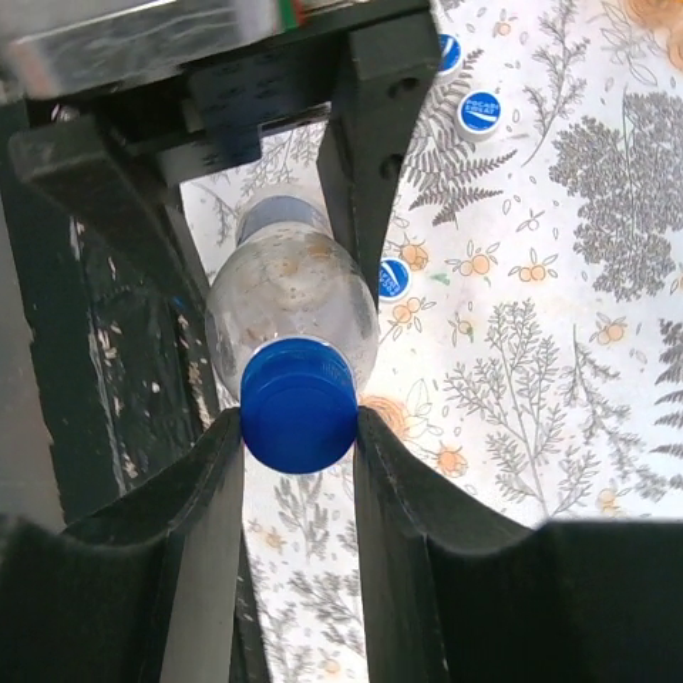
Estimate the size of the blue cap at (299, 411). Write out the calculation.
Real span ≈ 3.5 cm
Endpoints: (299, 337), (299, 473)
Span in the image = 473 - 337 = 136 px
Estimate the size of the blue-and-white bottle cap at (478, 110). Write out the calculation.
Real span ≈ 3.1 cm
Endpoints: (478, 91), (478, 141)
Span in the image = 141 - 91 = 50 px
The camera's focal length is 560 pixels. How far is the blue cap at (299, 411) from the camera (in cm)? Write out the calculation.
Distance = focal length * real span / span in the image = 560 * 3.5 / 136 = 14.4 cm
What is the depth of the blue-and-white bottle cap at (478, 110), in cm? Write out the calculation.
Distance = focal length * real span / span in the image = 560 * 3.1 / 50 = 34.7 cm
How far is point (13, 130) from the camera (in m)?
0.43
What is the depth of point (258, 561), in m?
0.40
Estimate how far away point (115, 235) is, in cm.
16.1
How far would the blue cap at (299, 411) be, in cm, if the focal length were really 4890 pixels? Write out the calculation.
Distance = focal length * real span / span in the image = 4890 * 3.5 / 136 = 125.8 cm
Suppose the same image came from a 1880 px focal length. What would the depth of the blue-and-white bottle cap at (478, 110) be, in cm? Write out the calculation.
Distance = focal length * real span / span in the image = 1880 * 3.1 / 50 = 116.6 cm
